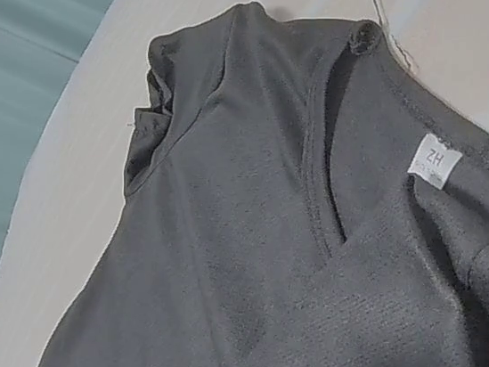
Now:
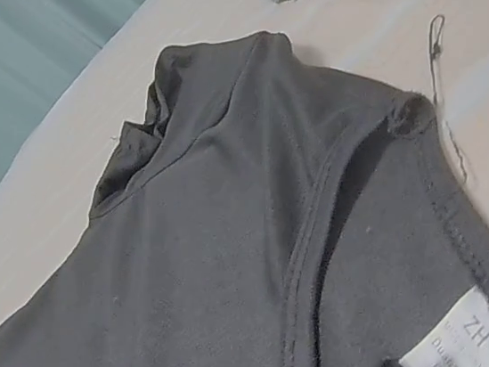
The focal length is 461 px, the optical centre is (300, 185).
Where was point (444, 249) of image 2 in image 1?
[405, 117]
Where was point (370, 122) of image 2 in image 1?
[337, 48]
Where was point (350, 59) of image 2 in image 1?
[313, 9]
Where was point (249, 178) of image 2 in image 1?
[257, 117]
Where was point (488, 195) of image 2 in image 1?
[427, 74]
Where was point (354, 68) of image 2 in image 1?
[318, 14]
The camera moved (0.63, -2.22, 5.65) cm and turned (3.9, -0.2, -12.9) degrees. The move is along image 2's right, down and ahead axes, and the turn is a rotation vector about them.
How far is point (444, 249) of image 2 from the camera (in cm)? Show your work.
Match in image 1: (405, 117)
Lens distortion: small
With the camera's turn undone = (405, 117) rotated by (-3.9, 0.2, 12.9) degrees = (415, 174)
Shift in y = 174 - 249 = -75 px
Pixels from centre = 174 - 185 = -11 px
Depth = (focal length × move down - pixels from centre × move ahead) / shift = (461 × (-2.22) - (-11) × 5.65) / (-75) = (-1023.42 - (-62.15)) / (-75) = -961.27 / (-75) = 12.8 cm
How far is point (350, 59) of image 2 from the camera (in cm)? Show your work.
Match in image 1: (313, 9)
Lens distortion: too large to triangulate
Estimated depth ≈ 21.3 cm
